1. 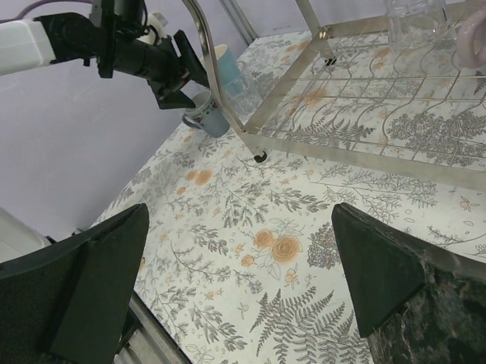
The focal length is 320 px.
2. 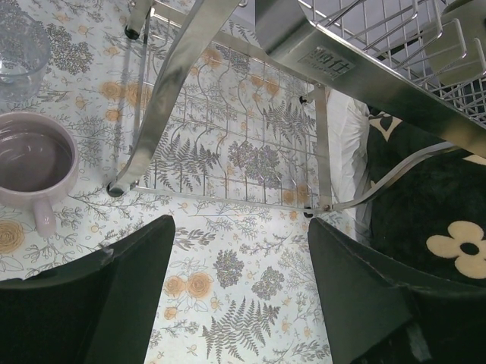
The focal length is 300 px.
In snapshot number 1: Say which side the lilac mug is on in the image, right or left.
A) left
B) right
B

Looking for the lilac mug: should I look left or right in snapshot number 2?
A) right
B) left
B

